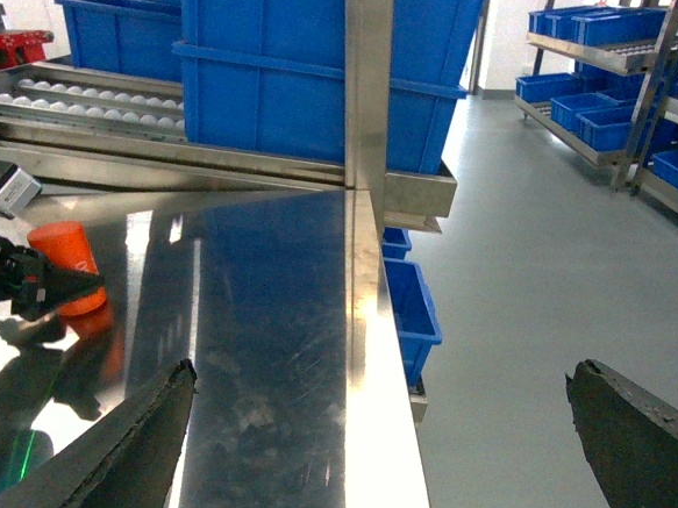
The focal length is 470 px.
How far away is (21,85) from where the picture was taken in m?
1.065

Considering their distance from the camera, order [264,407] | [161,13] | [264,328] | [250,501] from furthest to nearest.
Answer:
1. [161,13]
2. [264,328]
3. [264,407]
4. [250,501]

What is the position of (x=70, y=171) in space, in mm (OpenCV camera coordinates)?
(-443, -136, 762)

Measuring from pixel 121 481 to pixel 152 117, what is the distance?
1.036m

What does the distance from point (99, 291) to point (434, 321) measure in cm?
80.4

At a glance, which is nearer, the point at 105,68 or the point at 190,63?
the point at 190,63

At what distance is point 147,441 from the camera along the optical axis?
3.21 inches

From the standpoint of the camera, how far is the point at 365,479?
29.9 centimetres

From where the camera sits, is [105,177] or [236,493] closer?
[236,493]

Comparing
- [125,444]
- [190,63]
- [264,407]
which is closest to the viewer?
[125,444]

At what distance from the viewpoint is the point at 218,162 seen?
0.783 metres

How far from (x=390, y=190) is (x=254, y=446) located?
1.876 ft

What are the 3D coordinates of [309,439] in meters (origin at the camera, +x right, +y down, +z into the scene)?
(-0.021, 0.134, 0.327)

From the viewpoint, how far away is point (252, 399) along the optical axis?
36.0cm

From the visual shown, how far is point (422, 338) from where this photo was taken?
104.3 cm

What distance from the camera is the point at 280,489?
0.292 metres

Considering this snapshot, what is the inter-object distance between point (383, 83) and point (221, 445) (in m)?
0.542

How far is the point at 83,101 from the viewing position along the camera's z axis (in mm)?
1034

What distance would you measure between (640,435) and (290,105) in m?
0.770

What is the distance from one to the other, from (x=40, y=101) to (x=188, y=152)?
1.436 feet

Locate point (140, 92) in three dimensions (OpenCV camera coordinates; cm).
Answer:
(-48.7, -39.7, 114.0)

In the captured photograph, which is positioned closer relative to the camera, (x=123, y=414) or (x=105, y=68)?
(x=123, y=414)

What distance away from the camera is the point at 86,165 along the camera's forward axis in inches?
29.74
